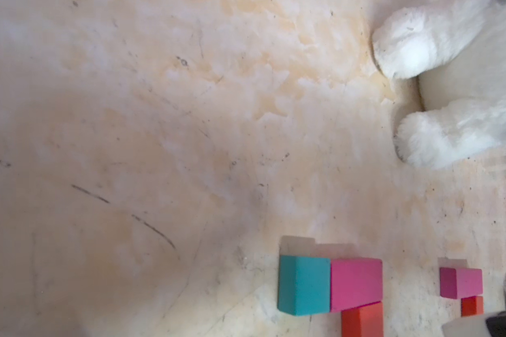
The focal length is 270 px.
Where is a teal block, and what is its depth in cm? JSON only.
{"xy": [305, 272], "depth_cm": 15.2}
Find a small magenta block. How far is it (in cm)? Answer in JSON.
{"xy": [459, 280], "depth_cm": 28.7}
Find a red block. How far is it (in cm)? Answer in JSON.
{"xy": [362, 321], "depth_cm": 18.1}
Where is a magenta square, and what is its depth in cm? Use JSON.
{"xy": [356, 274], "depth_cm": 17.9}
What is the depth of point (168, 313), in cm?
12.0
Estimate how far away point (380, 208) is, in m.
0.230
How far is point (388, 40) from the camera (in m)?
0.225
